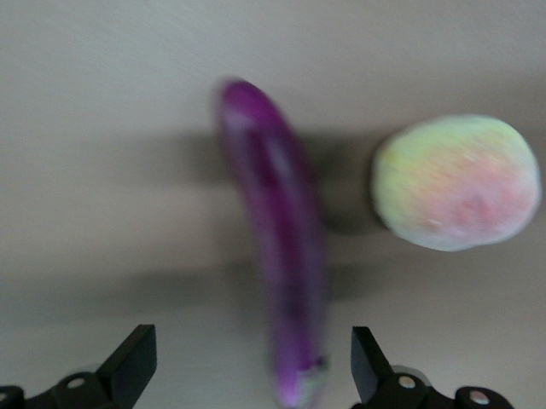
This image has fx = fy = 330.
Operator: fingers -> the eggplant: lateral, vertical, depth? Measure in cm. Reply in plain English.
Robot: 1.5 centimetres right, 5.4 centimetres up and 1.6 centimetres forward to reach the eggplant.
